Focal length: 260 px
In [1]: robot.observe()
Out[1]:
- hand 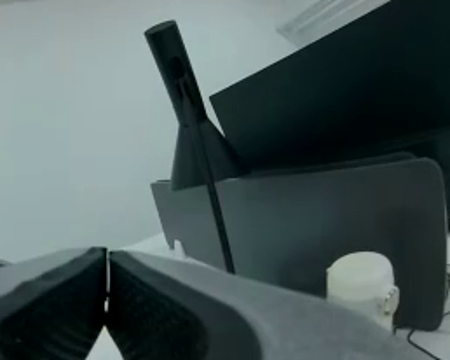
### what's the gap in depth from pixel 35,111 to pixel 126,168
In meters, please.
0.39m, approximately.

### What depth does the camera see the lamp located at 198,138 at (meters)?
About 0.36m from the camera.

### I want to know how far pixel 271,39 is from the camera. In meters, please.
About 2.88m from the camera.

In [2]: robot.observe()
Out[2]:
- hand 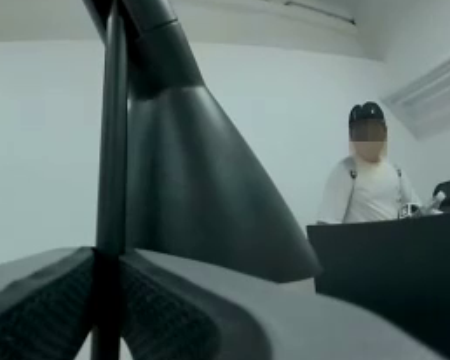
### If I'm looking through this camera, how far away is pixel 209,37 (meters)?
Around 2.18m.

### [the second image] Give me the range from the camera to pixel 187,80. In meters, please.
Its depth is about 0.14m.

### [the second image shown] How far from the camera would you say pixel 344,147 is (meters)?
2.33m from the camera.

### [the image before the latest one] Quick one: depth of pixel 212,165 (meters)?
0.39m.

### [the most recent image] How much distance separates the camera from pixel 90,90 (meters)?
It's about 1.49m away.

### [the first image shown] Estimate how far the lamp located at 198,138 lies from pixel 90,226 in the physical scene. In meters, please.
approx 1.48m

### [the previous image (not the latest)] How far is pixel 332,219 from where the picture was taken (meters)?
It's 0.45m away.

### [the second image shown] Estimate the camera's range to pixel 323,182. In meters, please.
2.15m, roughly.

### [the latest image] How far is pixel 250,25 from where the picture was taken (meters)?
Its depth is about 2.42m.

